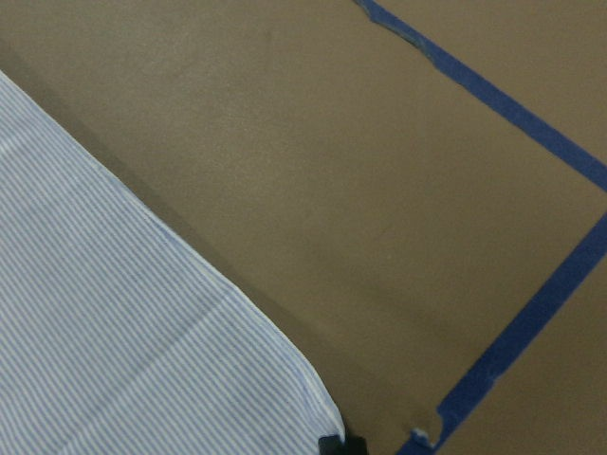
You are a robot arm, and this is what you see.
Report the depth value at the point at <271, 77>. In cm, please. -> 21.5cm
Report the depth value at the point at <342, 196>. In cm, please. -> 19.4cm
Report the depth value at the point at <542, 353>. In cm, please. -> 16.7cm
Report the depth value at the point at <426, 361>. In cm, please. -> 17.1cm
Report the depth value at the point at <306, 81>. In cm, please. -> 21.2cm
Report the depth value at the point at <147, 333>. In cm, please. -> 18.5cm
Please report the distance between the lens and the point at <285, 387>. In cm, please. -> 17.2cm
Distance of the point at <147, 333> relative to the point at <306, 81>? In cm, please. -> 13.6cm
